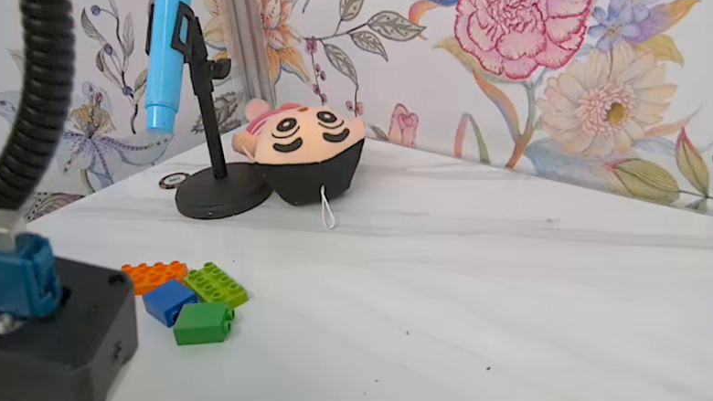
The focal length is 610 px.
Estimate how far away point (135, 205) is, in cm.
71.4
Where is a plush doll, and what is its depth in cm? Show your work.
Position in the image: (300, 141)
Endpoints: (279, 194), (312, 107)
Size in the image = sqrt((312 - 279)^2 + (194 - 107)^2) = 93 px
Physical size: about 9.1 cm
Distance = focal length * physical size / size in the image = 610 * 9.1 / 93 = 59.7 cm
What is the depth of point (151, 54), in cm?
58.0
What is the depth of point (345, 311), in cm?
50.0
